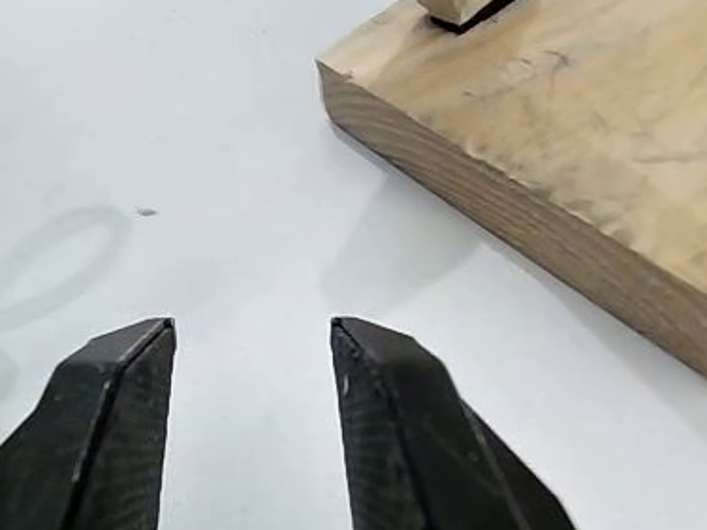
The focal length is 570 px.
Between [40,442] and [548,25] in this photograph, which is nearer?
[40,442]

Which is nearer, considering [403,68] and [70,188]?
[403,68]

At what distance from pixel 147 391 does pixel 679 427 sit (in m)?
0.108

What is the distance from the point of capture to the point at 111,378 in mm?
67

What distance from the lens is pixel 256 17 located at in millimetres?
268

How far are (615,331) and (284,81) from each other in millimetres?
154

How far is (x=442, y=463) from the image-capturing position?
0.062 meters

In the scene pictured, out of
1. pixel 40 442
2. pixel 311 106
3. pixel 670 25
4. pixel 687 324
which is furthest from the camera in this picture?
pixel 311 106

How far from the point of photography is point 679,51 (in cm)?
15.8

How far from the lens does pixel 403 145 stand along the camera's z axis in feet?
0.591

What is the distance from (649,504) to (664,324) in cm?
3.7

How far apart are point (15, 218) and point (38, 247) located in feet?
0.083

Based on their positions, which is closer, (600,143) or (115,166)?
(600,143)

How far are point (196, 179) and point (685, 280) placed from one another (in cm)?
15.4

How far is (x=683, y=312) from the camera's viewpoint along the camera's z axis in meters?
0.127

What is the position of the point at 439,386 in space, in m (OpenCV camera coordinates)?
(0.010, 0.015, 0.072)

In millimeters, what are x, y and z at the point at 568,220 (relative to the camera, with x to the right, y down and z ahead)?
(47, -9, 138)

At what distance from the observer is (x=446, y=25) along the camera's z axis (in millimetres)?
188

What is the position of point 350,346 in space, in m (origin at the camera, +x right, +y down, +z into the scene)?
(-0.001, 0.013, 0.087)

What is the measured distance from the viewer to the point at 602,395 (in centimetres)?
13.5

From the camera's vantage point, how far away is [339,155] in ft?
0.660

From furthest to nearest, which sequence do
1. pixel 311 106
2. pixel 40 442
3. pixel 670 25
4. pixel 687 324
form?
pixel 311 106 → pixel 670 25 → pixel 687 324 → pixel 40 442

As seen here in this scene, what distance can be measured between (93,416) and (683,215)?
121mm
